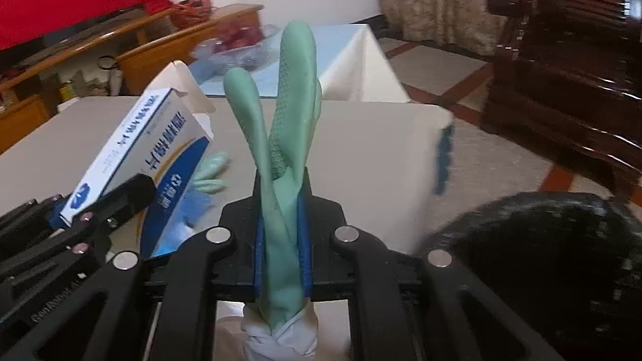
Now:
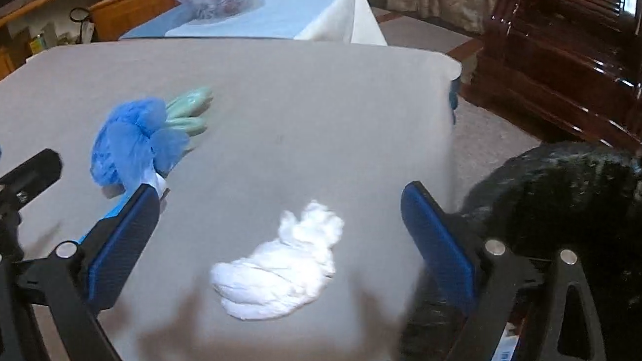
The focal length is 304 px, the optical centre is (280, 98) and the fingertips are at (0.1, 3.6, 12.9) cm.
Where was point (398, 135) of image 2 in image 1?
[383, 193]
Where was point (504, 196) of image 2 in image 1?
[448, 246]
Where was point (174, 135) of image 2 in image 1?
[199, 196]
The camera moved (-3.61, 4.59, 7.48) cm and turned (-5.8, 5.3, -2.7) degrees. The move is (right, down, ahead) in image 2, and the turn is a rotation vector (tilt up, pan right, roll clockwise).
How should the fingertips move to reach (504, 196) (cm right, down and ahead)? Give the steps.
In image 1: (448, 246)
Lens distortion: too large to triangulate
Estimated depth: about 16.7 cm
Right of the camera: about 16.2 cm
Down from the camera: about 7.0 cm
From the fingertips = (right, down, depth) - fingertips = (16.2, 7.0, 16.7) - (0.1, 3.6, 12.9) = (16.1, 3.4, 3.8) cm
Between the fingers? no
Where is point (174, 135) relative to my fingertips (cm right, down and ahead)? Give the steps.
In image 1: (199, 196)
Lens distortion: too large to triangulate
Estimated depth: about 28.8 cm
Right of the camera: about -10.5 cm
Down from the camera: about 3.6 cm
From the fingertips = (right, down, depth) - fingertips = (-10.5, 3.6, 28.8) - (0.1, 3.6, 12.9) = (-10.6, 0.0, 15.9) cm
Between the fingers? no
